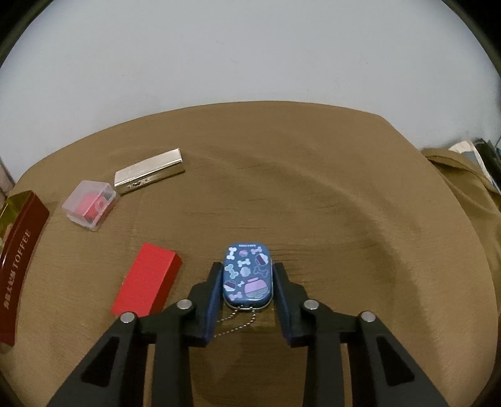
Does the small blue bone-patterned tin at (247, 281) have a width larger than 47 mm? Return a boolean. false
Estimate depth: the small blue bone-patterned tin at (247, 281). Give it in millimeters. 97 mm
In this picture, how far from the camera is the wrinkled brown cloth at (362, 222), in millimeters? 144 mm
